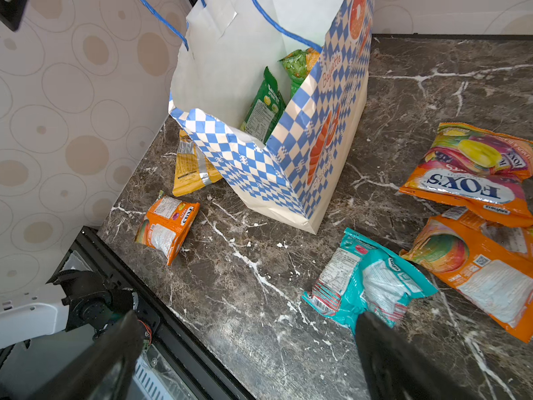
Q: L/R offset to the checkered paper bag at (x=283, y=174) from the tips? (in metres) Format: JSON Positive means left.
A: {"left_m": -0.032}
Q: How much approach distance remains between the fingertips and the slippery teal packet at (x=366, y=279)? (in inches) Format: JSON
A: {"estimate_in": 7.0}
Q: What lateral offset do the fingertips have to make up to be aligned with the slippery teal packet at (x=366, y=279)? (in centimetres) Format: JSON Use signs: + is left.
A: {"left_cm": -16.7}
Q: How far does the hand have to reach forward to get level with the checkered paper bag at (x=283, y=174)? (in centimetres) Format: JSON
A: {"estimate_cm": 13.7}
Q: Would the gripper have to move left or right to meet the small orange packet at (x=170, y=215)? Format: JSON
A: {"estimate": "left"}
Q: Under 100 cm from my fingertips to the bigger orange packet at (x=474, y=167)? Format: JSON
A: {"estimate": true}
